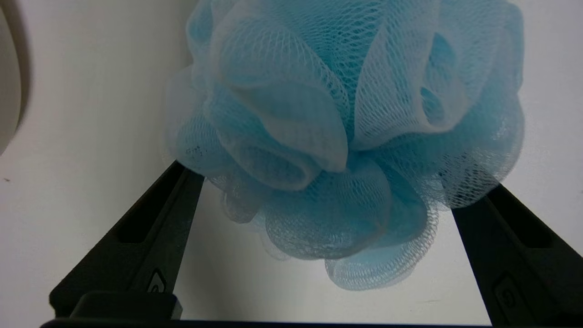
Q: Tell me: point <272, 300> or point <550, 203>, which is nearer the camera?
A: The nearer one is point <550, 203>.
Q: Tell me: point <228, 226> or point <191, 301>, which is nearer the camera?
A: The nearer one is point <228, 226>.
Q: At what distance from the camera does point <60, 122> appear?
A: 191 mm.
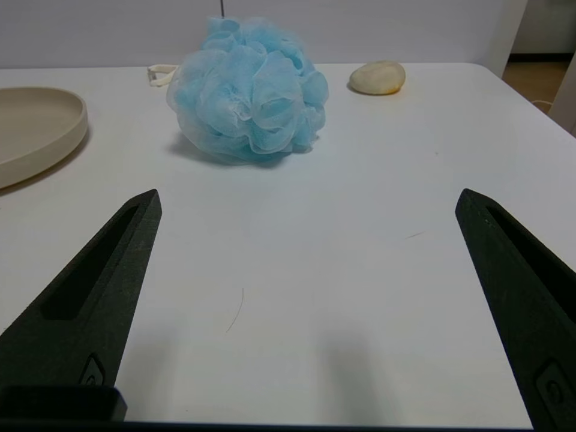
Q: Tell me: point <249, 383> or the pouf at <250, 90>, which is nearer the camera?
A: The nearer one is point <249, 383>.
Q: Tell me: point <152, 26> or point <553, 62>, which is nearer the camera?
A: The nearer one is point <152, 26>.
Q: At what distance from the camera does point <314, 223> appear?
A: 303 mm.
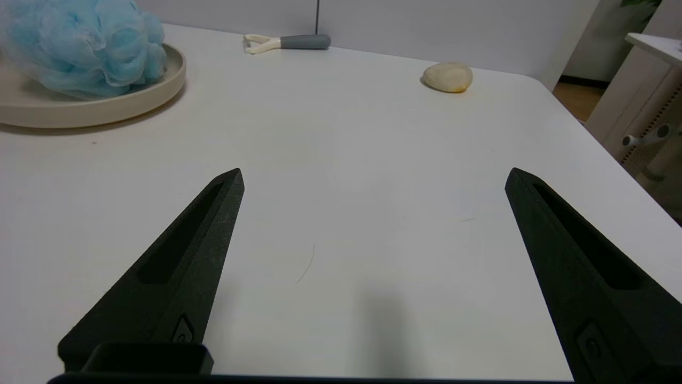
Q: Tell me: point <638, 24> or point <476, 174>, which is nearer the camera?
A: The nearer one is point <476, 174>.
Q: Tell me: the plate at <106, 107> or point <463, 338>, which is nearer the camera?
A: The nearer one is point <463, 338>.
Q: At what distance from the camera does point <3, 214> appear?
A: 236 mm.
